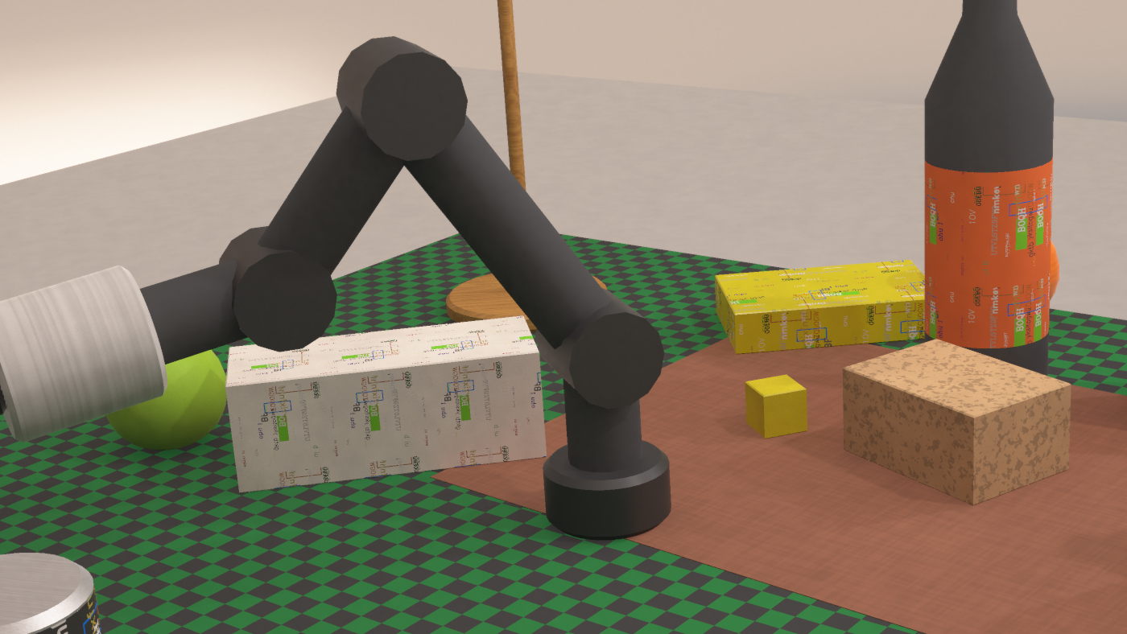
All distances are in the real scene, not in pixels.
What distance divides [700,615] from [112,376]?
30.8 cm

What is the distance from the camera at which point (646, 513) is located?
3.103 feet

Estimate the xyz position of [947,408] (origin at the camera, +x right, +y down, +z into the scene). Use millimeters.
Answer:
(208, 49, 959)

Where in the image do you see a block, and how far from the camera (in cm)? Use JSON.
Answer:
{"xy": [776, 406], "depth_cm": 106.4}

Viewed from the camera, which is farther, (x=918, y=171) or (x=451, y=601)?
(x=918, y=171)

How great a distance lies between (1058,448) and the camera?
3.238 ft

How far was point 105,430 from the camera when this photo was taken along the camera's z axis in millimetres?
1154

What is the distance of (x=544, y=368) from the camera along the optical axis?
1215 millimetres

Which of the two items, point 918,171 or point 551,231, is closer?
point 551,231

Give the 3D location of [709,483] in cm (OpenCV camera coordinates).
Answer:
(8.3, 9.5, 101.1)

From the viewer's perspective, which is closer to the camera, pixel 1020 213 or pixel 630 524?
pixel 630 524

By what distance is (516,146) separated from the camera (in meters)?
1.301

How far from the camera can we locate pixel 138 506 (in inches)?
40.67

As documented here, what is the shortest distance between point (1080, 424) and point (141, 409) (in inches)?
22.30

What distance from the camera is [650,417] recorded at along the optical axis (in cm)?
111.3

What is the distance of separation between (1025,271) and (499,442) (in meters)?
0.332

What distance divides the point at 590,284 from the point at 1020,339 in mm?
309

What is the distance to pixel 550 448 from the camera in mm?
1076
